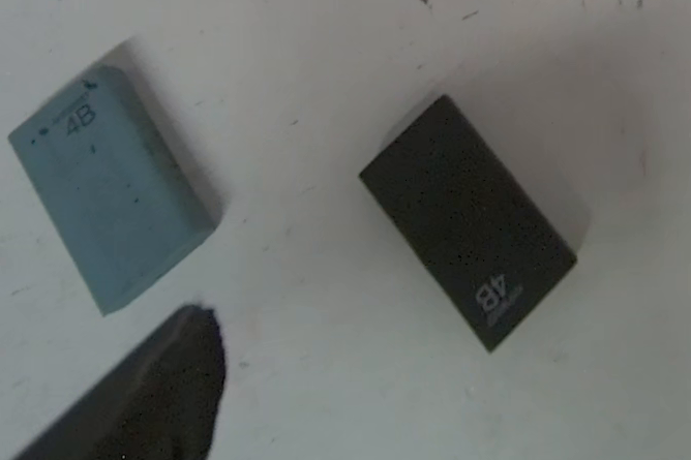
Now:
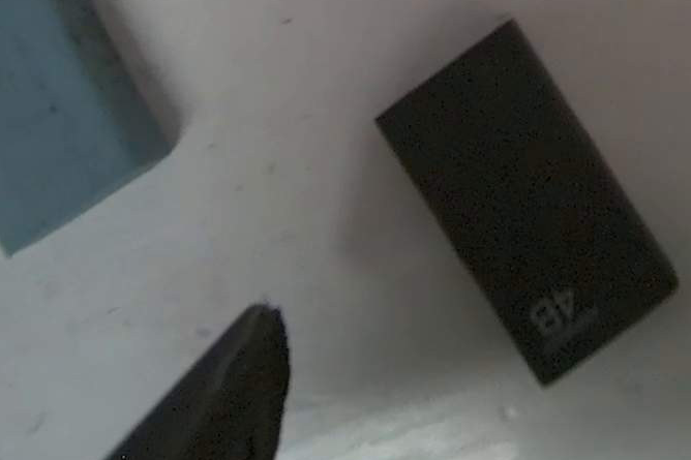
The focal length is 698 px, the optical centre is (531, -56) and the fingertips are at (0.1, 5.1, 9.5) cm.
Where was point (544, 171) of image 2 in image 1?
[476, 192]
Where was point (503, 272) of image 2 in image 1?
[454, 270]
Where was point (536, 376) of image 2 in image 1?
[484, 345]
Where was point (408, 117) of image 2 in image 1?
[380, 170]
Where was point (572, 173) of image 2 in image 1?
[495, 191]
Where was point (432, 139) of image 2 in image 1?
[398, 184]
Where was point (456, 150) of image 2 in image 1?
[415, 190]
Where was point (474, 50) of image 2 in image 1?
[420, 118]
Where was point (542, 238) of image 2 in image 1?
[480, 242]
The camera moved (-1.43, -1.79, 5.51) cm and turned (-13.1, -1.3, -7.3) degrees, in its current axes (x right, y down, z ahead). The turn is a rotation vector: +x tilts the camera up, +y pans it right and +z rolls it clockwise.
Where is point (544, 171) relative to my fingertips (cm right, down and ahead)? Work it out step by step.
In image 1: (476, 192)
Lens distortion: small
With the camera's turn undone = (476, 192) rotated by (13.1, 1.3, 7.3) degrees = (475, 16)
Shift in y = 16 − 171 = -155 px
Pixels from centre = 16 − (-56) = 72 px
Depth = (focal length × move down − pixels from centre × move ahead) / shift = (698 × (-1.79) − 72 × 5.51) / (-155) = (-1249.42 − 396.72) / (-155) = -1646.14 / (-155) = 10.6 cm
Right of the camera ≈ 0.2 cm
Down from the camera ≈ 3.2 cm
From the fingertips = (right, down, depth) − fingertips = (0.2, 3.2, 10.6) − (0.1, 5.1, 9.5) = (0.1, -1.9, 1.1) cm
Is that point where the fingertips would close? no
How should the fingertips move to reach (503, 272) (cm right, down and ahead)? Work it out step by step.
In image 1: (454, 270)
Lens distortion: small
With the camera's turn undone = (454, 270) rotated by (13.1, 1.3, 7.3) degrees = (447, 81)
Shift in y = 81 − 272 = -191 px
Pixels from centre = 81 − (-56) = 137 px
Depth = (focal length × move down − pixels from centre × move ahead) / shift = (698 × (-1.79) − 137 × 5.51) / (-191) = (-1249.42 − 754.87) / (-191) = -2004.29 / (-191) = 10.5 cm
Right of the camera ≈ -0.4 cm
Down from the camera ≈ 4.6 cm
From the fingertips = (right, down, depth) − fingertips = (-0.4, 4.6, 10.5) − (0.1, 5.1, 9.5) = (-0.5, -0.5, 1.0) cm
Is that point where the fingertips would close? maybe
